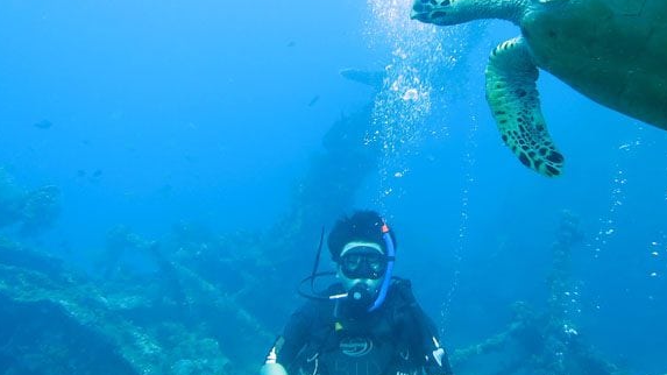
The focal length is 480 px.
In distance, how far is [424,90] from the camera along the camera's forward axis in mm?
25823

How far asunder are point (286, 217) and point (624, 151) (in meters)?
27.0

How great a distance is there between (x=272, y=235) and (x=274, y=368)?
1470 cm

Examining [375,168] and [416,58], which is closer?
[375,168]

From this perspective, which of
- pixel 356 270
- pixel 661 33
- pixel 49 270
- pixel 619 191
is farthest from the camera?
pixel 619 191

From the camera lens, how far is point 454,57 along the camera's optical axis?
2355 cm

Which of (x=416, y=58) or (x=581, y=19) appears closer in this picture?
(x=581, y=19)

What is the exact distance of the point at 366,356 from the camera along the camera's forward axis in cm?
442

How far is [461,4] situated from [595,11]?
123 centimetres

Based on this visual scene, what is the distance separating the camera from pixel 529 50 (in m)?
3.63

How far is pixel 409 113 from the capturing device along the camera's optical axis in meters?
23.2

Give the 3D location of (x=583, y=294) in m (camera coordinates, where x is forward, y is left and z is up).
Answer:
(25.80, -14.45, -6.09)

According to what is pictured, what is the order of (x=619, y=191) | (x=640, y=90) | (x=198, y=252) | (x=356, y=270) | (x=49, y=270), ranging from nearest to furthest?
(x=640, y=90), (x=356, y=270), (x=49, y=270), (x=198, y=252), (x=619, y=191)

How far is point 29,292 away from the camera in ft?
40.0

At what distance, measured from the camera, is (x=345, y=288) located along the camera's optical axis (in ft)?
16.3

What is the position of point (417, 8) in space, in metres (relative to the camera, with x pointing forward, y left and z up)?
(3.98, -0.74, 1.52)

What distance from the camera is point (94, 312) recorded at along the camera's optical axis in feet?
38.2

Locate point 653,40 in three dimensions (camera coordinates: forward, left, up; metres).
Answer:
(2.73, -1.99, 0.91)

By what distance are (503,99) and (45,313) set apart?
467 inches

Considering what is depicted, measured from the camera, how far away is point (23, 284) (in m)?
12.6

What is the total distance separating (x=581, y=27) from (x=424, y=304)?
62.4 feet

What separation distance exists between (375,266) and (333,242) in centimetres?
63

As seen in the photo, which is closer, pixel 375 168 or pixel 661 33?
pixel 661 33
